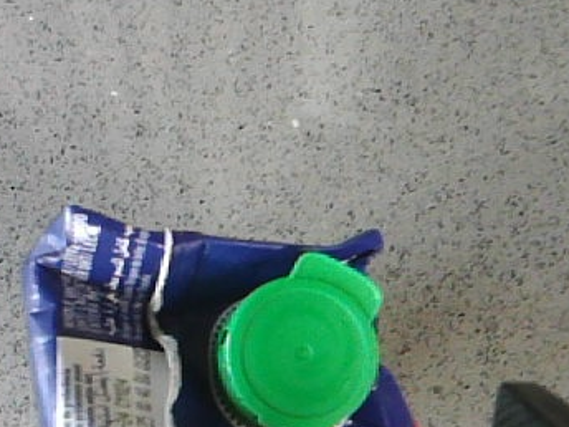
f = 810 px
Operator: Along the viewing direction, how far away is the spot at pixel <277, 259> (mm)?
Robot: 174
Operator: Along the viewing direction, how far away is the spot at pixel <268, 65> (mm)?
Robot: 409
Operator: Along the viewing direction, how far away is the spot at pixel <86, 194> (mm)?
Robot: 381
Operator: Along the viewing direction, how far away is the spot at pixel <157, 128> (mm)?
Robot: 394
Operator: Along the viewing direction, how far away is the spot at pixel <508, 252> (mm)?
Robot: 387
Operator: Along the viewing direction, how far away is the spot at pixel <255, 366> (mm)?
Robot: 164
